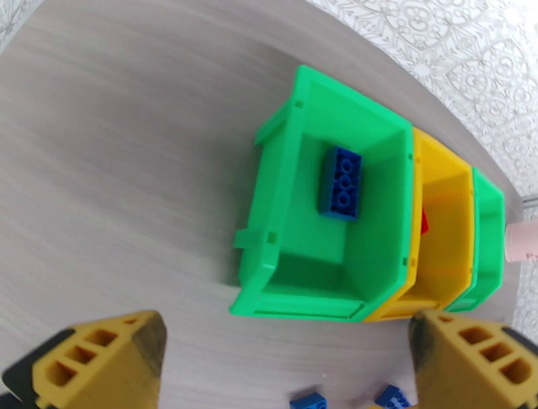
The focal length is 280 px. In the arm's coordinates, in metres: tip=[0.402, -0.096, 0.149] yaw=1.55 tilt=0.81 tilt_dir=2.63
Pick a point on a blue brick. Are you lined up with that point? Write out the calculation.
Blue brick: at (391, 398)
Spot straight below the gripper: (206, 289)
Gap right in the image ~ 0.205 m
Gap up in the image ~ -0.159 m
Image right, in the arm's axes = (cos(yaw), sin(yaw)) = (cos(1.55), sin(1.55)) = (0.021, 1.000)
Image up, in the arm's axes = (-sin(yaw), cos(yaw)) = (-1.000, 0.021)
Move = gap right * image right + gap up * image up = 0.205 * (0.021, 1.000) + (-0.159) * (-1.000, 0.021) = (0.163, 0.202) m
New position = tip + move = (0.402, -0.096) + (0.163, 0.202) = (0.565, 0.106) m
Distance to move = sqrt(0.163**2 + 0.202**2) = 0.260 m
Lined up (within 0.02 m)? 0.260 >= 0.02, so no
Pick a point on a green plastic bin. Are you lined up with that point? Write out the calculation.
Green plastic bin: at (311, 266)
Spot straight below the gripper: (206, 289)
Gap right in the image ~ 0.094 m
Gap up in the image ~ 0.019 m
Image right, in the arm's axes = (cos(yaw), sin(yaw)) = (cos(1.55), sin(1.55)) = (0.021, 1.000)
Image up, in the arm's axes = (-sin(yaw), cos(yaw)) = (-1.000, 0.021)
Move = gap right * image right + gap up * image up = 0.094 * (0.021, 1.000) + 0.019 * (-1.000, 0.021) = (-0.017, 0.094) m
New position = tip + move = (0.402, -0.096) + (-0.017, 0.094) = (0.385, -0.002) m
Distance to move = sqrt((-0.017)**2 + 0.094**2) = 0.096 m
Lined up (within 0.02 m)? 0.096 >= 0.02, so no
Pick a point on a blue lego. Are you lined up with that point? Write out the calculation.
Blue lego: at (342, 163)
Spot straight below the gripper: (206, 289)
Gap right in the image ~ 0.114 m
Gap up in the image ~ 0.111 m
Image right, in the arm's axes = (cos(yaw), sin(yaw)) = (cos(1.55), sin(1.55)) = (0.021, 1.000)
Image up, in the arm's axes = (-sin(yaw), cos(yaw)) = (-1.000, 0.021)
Move = gap right * image right + gap up * image up = 0.114 * (0.021, 1.000) + 0.111 * (-1.000, 0.021) = (-0.109, 0.116) m
New position = tip + move = (0.402, -0.096) + (-0.109, 0.116) = (0.293, 0.020) m
Distance to move = sqrt((-0.109)**2 + 0.116**2) = 0.159 m
Lined up (within 0.02 m)? 0.159 >= 0.02, so no
